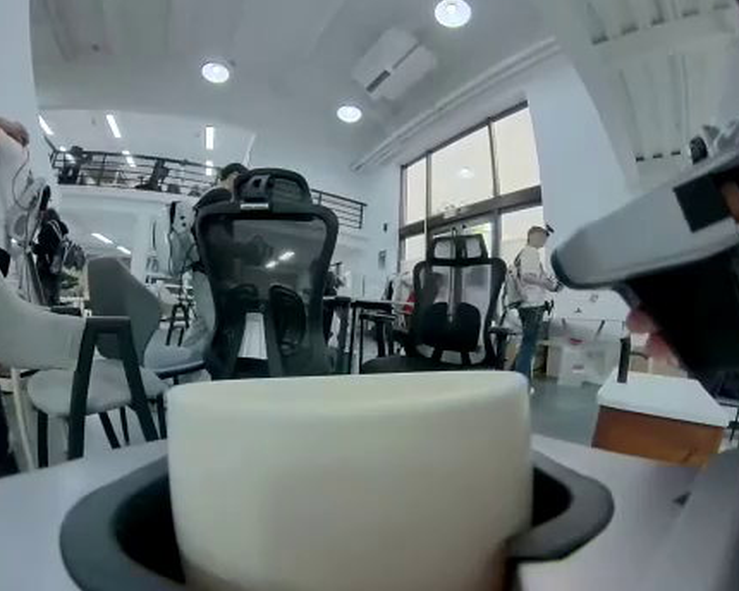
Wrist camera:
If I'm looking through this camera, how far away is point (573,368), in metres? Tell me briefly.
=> I'd estimate 2.49 metres.
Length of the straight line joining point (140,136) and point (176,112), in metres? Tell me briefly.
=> Around 1.00 metres.
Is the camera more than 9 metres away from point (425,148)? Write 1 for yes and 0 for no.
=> 0
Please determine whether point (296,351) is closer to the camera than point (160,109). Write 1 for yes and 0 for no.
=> 1
